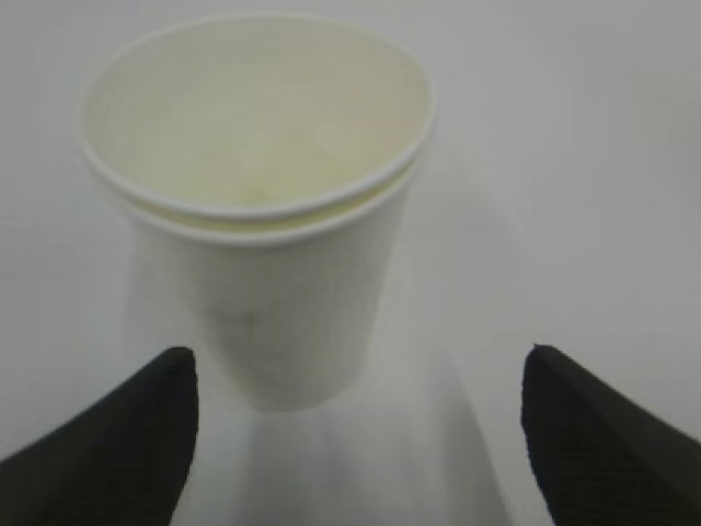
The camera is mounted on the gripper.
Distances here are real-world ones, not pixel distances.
Euclidean the spot at (277,123)–the spot at (3,109) = 177 millimetres
distance from camera to the spot at (277,123) = 146 millimetres
the spot at (20,216) vs the spot at (241,413) farther = the spot at (20,216)
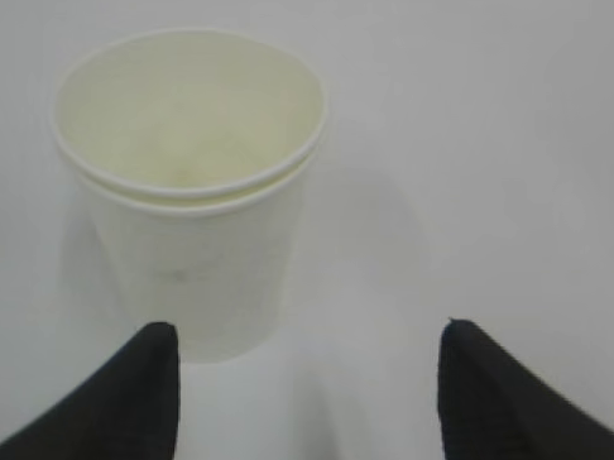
Euclidean the spot at (65,210)–the spot at (358,411) = 136 millimetres
distance from camera to the spot at (324,388) = 199 millimetres
the spot at (65,210) vs the spot at (358,411) farther = the spot at (65,210)
